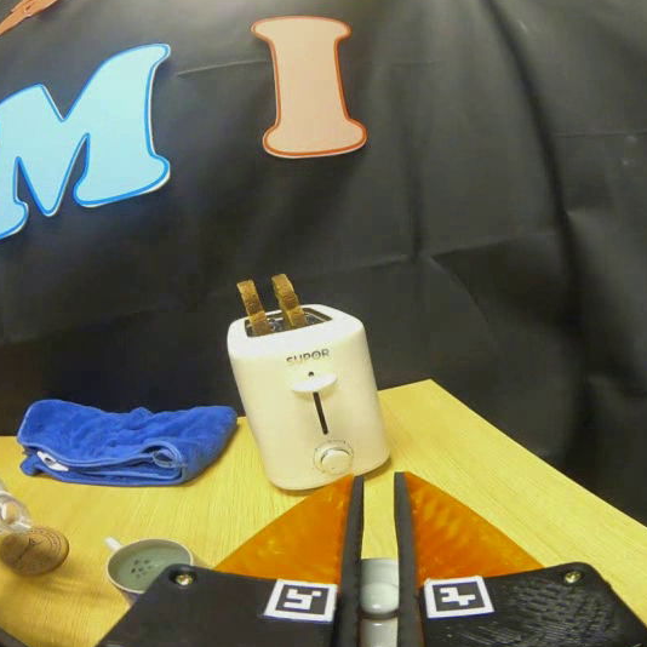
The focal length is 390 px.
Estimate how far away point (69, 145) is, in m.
0.384
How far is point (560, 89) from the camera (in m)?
0.425
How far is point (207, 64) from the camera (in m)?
0.446
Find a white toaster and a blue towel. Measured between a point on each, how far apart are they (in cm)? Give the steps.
White toaster: at (304, 365), depth ~ 31.3 cm
Blue towel: at (89, 446), depth ~ 37.7 cm
Difference across the image ~ 34.4 cm
Depth difference = 37.7 - 31.3 = 6.4 cm
Total distance = sqrt(difference across the image**2 + depth difference**2) = sqrt(34.4**2 + 6.4**2) = 35.0 cm
